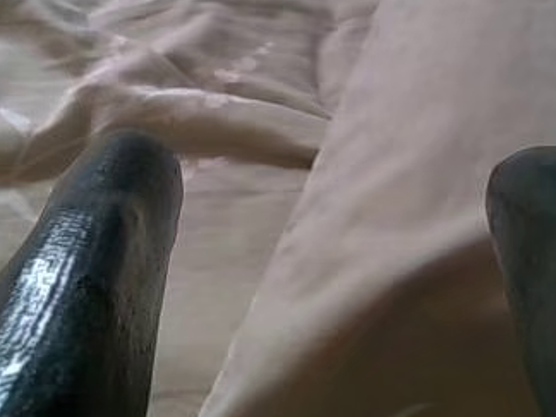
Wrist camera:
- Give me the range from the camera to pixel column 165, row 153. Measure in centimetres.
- The depth is 10.1 centimetres.
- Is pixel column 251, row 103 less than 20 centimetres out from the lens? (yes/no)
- No
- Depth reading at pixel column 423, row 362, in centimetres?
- It's about 16.5 centimetres away.
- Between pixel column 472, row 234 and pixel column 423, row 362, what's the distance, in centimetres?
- 3.4 centimetres
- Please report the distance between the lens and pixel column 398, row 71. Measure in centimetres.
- It's 21.4 centimetres away.
